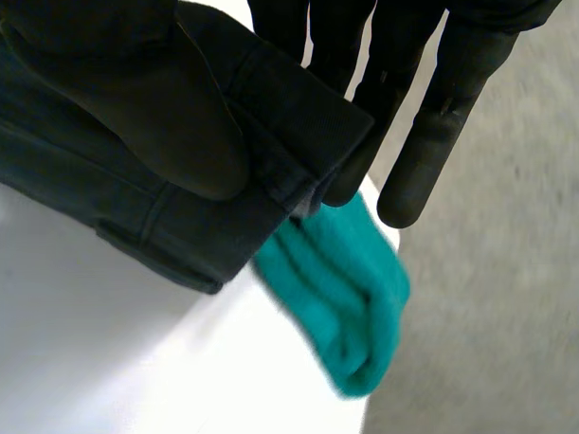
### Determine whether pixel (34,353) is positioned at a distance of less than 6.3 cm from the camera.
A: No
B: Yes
A

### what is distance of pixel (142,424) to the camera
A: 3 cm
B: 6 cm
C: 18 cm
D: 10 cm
C

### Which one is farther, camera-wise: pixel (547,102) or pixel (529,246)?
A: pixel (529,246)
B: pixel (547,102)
A

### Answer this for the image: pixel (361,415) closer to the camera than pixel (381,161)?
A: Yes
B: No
A

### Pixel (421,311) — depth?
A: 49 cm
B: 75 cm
B

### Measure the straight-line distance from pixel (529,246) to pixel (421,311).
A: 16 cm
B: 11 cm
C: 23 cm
C

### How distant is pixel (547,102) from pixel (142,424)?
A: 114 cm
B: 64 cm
B

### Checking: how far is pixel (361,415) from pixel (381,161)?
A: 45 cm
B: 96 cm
A

